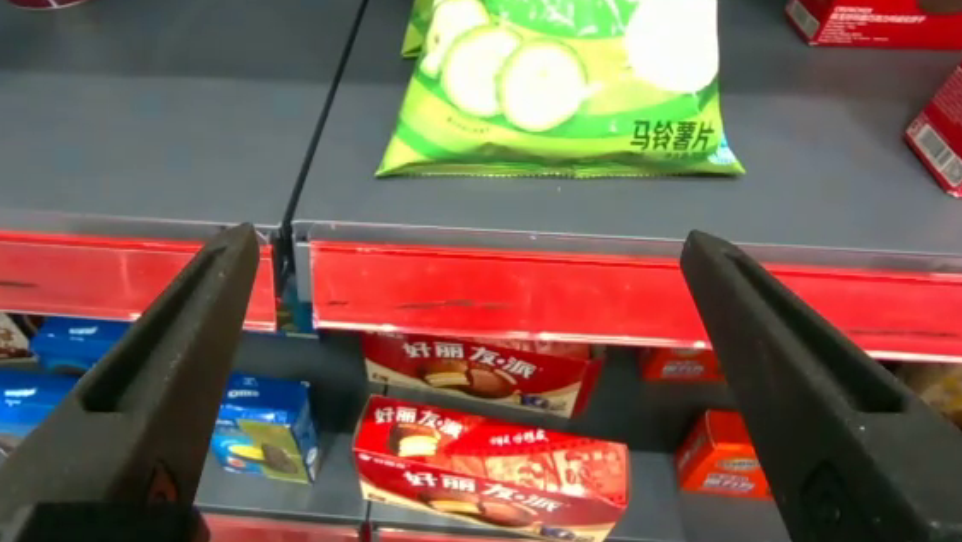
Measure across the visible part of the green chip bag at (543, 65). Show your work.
Physical size ~ 13.2 cm
Edges: (417, 65), (716, 65)
Size in the image = 716 - 417 = 299 px
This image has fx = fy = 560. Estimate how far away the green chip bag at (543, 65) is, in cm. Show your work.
Distance from the camera = focal length * physical size / size in the image = 560 * 13.2 / 299 = 24.7 cm
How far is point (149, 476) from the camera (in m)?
0.072
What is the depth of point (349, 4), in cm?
41.1
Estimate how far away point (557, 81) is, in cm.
24.4
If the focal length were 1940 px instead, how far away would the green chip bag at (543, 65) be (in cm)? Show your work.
Distance from the camera = focal length * physical size / size in the image = 1940 * 13.2 / 299 = 85.6 cm
